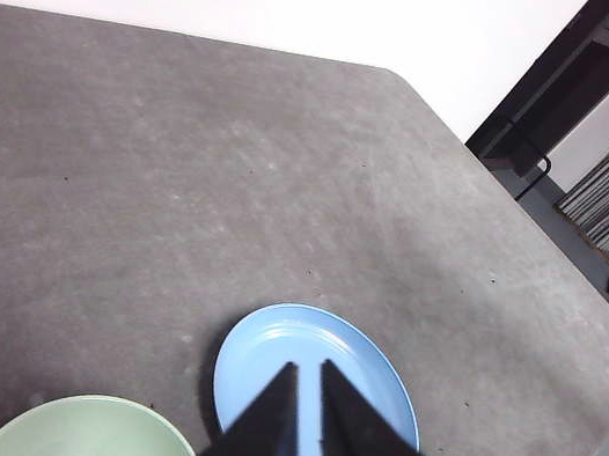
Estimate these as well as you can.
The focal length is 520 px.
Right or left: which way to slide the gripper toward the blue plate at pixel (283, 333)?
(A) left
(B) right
A

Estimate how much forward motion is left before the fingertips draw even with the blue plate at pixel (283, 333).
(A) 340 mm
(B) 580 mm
A

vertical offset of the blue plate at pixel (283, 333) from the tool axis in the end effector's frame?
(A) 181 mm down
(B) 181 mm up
A

